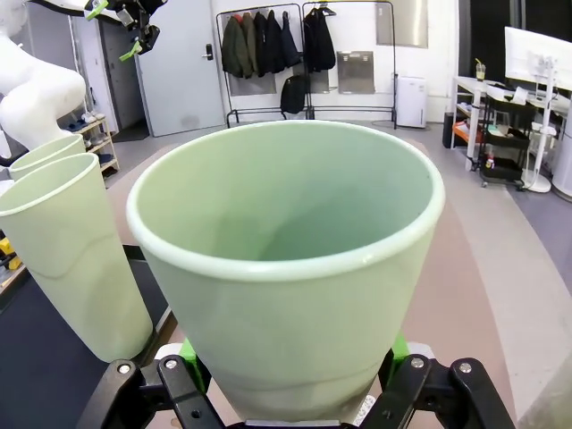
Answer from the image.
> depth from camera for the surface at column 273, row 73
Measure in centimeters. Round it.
369 cm.
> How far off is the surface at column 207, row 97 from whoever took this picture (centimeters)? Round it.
Approximately 390 cm.
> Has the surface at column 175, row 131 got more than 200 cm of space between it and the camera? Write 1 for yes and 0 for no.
1
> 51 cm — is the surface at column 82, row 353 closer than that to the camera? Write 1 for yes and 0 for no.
1
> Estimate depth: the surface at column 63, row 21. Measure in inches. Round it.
I'd say 90 in.
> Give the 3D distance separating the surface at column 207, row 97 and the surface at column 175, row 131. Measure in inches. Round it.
Best guess: 27 in.
